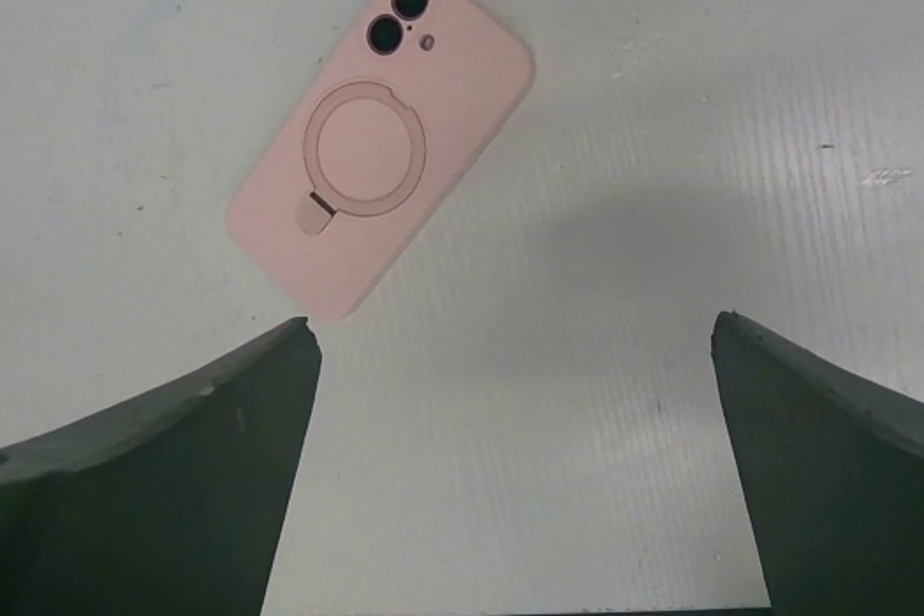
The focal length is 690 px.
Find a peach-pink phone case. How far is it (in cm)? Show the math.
Position in the image: (388, 129)
Endpoints: (278, 283), (477, 5)
Apparent span = √((477 - 278)² + (283 - 5)²) = 342 px
Physical span ≈ 15.1 cm
Depth = focal length · physical span / apparent span = 690 · 15.1 / 342 = 30.5 cm
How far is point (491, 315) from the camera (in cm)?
29.4
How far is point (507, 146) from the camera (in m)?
0.28
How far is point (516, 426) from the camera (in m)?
0.30
